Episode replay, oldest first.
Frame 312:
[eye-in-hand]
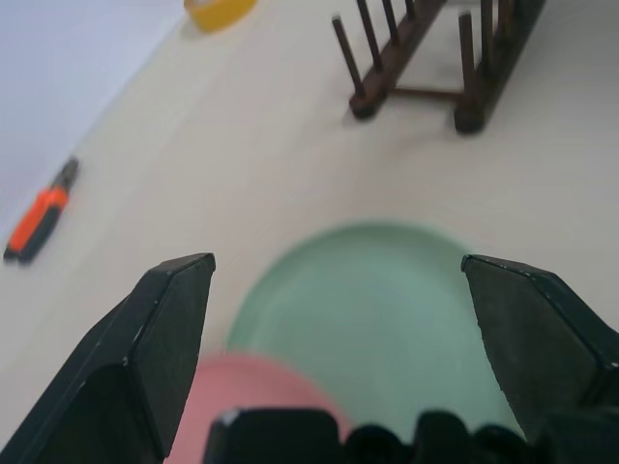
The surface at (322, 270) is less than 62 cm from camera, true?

yes

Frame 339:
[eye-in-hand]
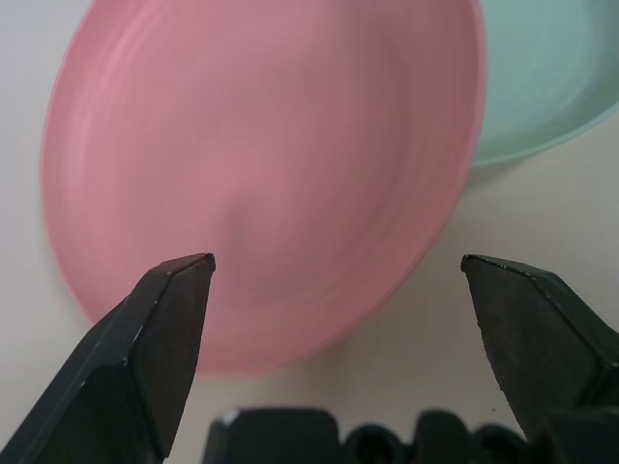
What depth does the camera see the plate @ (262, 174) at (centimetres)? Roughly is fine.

Close to 15 cm.

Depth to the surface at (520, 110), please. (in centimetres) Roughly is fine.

Approximately 15 cm.

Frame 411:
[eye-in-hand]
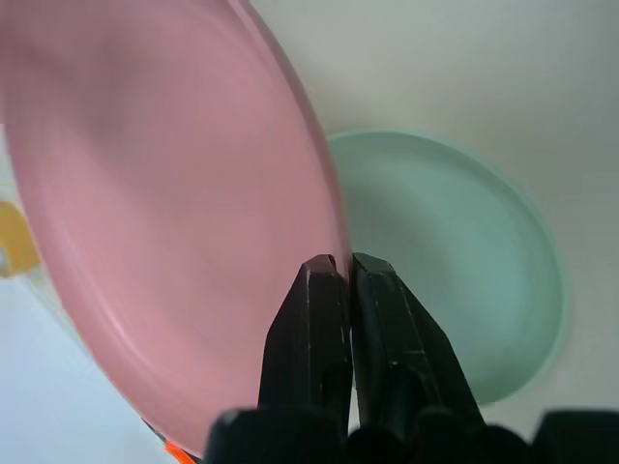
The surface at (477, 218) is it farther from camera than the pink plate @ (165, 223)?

yes

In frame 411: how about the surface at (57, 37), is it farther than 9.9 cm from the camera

yes

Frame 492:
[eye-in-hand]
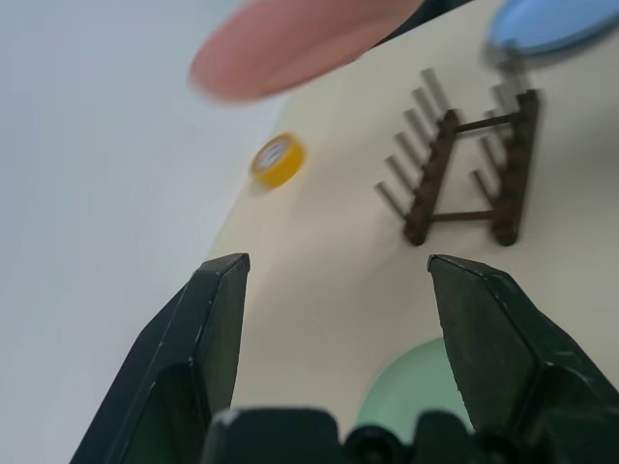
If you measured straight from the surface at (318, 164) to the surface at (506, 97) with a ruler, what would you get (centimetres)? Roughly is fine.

My estimate is 30 cm.

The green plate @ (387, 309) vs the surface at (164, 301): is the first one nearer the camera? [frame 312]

no

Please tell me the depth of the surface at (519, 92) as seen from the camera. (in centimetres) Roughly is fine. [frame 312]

About 28 cm.

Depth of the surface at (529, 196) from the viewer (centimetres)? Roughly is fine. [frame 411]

Somewhere near 18 cm.

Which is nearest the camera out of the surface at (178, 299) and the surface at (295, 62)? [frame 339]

Should be the surface at (178, 299).

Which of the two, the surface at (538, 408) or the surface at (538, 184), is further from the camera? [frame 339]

Looks like the surface at (538, 184).

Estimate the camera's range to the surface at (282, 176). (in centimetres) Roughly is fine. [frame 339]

About 15 cm.

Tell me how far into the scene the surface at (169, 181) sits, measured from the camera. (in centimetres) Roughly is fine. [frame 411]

Its depth is about 16 cm.

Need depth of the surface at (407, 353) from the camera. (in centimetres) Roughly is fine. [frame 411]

That's 7 cm.

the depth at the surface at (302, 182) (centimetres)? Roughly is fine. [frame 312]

That's 32 cm.

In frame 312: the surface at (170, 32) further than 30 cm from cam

yes

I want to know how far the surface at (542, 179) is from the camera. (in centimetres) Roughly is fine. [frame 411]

17 cm from the camera.

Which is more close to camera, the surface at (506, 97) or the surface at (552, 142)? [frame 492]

The surface at (552, 142) sits closer.

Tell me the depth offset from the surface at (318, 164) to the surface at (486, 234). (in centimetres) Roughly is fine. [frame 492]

Looks like -27 cm.

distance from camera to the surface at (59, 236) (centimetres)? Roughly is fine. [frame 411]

It's about 21 cm away.

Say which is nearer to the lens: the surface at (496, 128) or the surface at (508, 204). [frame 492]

The surface at (508, 204), it seems.

